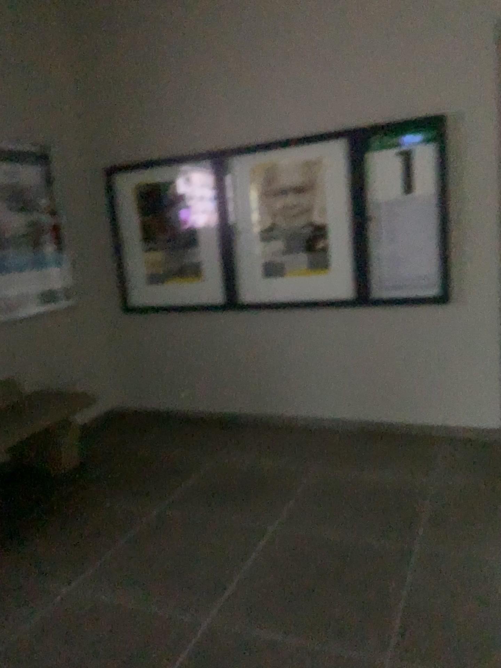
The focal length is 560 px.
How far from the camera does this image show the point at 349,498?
2.98 metres

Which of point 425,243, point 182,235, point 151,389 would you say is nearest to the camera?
point 425,243

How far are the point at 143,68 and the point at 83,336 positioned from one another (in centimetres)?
207

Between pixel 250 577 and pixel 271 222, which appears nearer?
pixel 250 577

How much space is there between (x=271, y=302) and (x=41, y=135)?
6.72ft

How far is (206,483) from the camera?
3.29 meters

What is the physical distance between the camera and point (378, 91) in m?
3.45

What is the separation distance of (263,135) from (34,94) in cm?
169

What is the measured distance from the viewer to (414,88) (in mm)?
3373

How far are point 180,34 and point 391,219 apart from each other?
1991mm

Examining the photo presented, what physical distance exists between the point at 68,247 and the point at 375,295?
2323 millimetres

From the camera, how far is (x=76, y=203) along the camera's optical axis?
171 inches

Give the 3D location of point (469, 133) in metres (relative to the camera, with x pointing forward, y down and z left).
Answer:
(3.31, -1.14, -1.29)

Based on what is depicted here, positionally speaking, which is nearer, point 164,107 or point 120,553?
point 120,553

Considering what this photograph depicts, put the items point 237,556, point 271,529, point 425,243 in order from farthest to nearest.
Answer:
point 425,243 > point 271,529 > point 237,556

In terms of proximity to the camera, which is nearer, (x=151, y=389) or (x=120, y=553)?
(x=120, y=553)

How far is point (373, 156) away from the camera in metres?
3.55

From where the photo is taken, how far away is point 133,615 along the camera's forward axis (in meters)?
2.19

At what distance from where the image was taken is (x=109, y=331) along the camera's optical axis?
4609 millimetres

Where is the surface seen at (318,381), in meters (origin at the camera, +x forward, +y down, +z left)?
(3.99, 0.38, -0.49)

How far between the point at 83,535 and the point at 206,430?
1.45m

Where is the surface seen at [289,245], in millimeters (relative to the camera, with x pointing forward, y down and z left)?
(3887, -561, -278)

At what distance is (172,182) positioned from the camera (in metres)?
4.11
